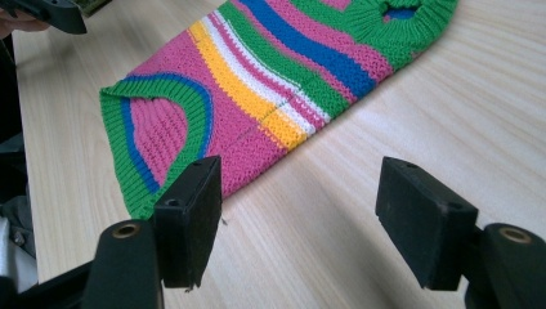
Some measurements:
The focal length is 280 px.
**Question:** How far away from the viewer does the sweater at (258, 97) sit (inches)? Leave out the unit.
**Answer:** 7.2

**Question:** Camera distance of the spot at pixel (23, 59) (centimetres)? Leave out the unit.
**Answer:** 35.1

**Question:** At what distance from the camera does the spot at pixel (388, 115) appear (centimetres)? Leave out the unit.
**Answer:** 15.6

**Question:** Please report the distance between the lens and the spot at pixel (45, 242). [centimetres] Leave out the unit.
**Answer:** 19.9

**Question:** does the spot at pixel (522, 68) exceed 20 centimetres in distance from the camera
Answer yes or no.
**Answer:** no

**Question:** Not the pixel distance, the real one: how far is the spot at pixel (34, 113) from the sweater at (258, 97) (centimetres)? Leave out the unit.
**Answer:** 25.6

